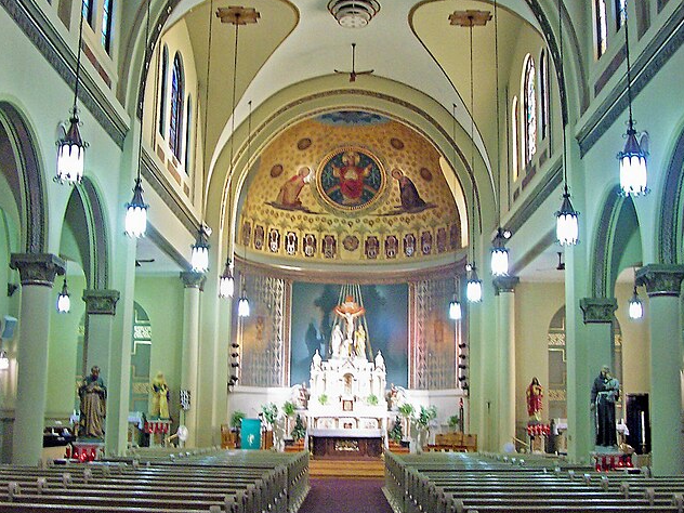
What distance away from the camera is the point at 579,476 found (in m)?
11.4

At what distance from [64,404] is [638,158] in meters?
17.2

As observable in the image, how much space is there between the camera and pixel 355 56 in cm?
2545

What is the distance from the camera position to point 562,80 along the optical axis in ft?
57.8

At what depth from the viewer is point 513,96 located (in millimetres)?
23783

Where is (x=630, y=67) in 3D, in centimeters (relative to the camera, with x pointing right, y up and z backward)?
(458, 300, -1405)

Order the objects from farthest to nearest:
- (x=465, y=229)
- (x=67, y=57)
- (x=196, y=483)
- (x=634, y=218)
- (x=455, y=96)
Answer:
(x=465, y=229) → (x=455, y=96) → (x=634, y=218) → (x=67, y=57) → (x=196, y=483)

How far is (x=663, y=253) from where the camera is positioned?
13.3 meters

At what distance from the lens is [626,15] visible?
1433 centimetres

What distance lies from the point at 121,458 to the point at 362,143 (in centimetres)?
2013

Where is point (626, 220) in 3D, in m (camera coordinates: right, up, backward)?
(5.30, 0.68, -16.46)

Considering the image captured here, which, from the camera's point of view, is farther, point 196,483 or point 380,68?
point 380,68

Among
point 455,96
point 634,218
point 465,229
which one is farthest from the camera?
point 465,229

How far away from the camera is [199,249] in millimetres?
18351

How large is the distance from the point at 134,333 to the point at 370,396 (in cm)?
842

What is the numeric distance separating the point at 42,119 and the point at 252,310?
1821cm

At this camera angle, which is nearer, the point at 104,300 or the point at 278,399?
the point at 104,300

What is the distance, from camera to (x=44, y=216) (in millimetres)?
13422

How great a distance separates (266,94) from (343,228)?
8.16 meters

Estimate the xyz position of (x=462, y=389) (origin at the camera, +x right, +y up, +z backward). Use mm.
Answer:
(3909, -4295, -28448)

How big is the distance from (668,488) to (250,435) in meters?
18.8

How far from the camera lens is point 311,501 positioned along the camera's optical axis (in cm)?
1680

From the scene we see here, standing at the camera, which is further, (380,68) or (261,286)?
(261,286)
